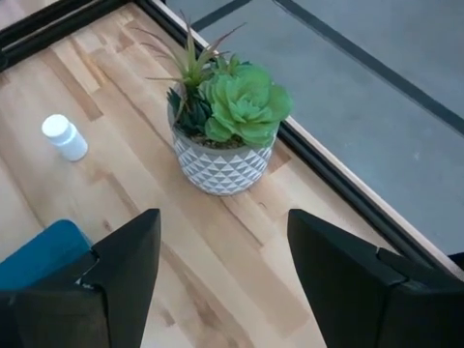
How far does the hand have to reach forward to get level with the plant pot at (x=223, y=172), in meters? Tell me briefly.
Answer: 0.252 meters more.
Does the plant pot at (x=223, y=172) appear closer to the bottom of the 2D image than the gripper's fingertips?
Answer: No.
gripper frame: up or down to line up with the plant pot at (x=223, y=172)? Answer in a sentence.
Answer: It's down in the gripper's frame.
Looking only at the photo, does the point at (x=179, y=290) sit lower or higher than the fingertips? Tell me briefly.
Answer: In the photo, the point at (x=179, y=290) appears lower than the fingertips.
